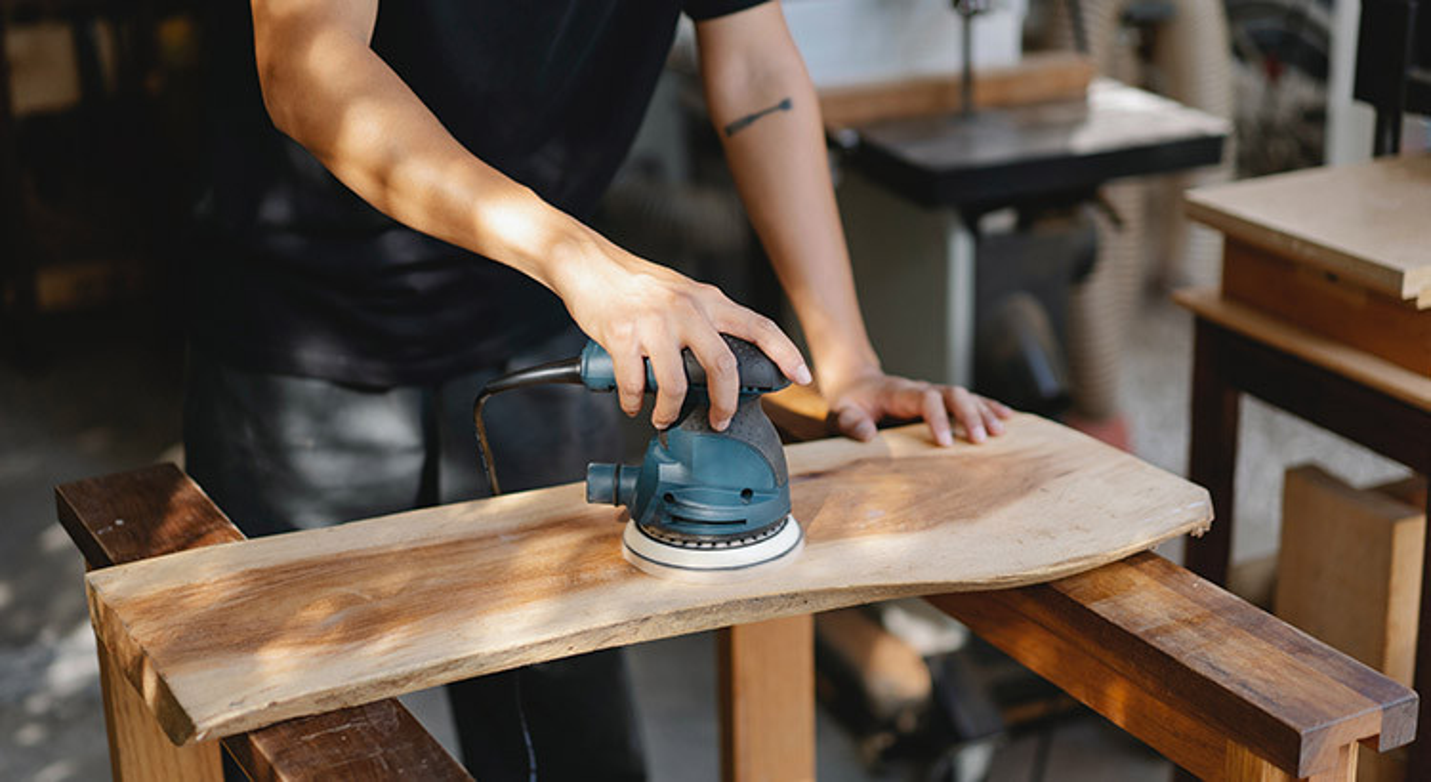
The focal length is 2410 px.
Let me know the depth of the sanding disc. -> 5.6 feet
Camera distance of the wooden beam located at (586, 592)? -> 5.6 feet
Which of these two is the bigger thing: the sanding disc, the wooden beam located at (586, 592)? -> the wooden beam
